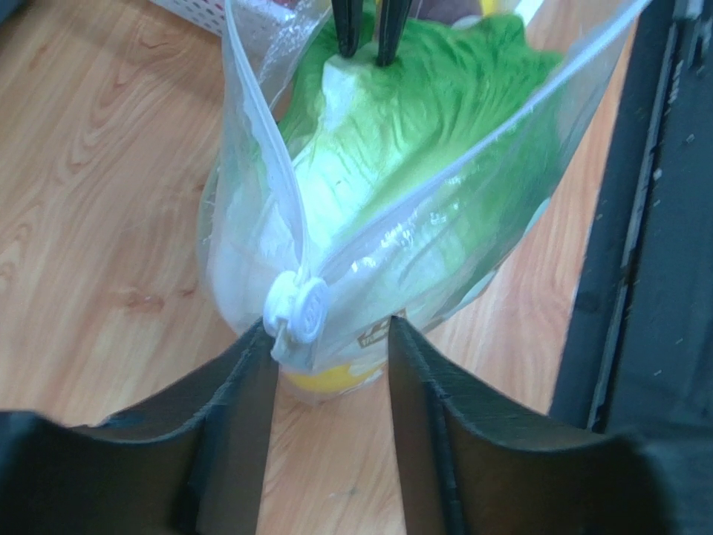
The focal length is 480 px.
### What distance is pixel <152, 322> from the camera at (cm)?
About 31.7 centimeters.

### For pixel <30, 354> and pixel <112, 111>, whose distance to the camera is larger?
Pixel <112, 111>.

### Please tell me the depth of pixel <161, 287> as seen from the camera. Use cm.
About 32.4 centimeters.

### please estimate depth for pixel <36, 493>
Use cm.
About 3.2 centimeters.

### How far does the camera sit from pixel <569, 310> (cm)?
About 34.5 centimeters.

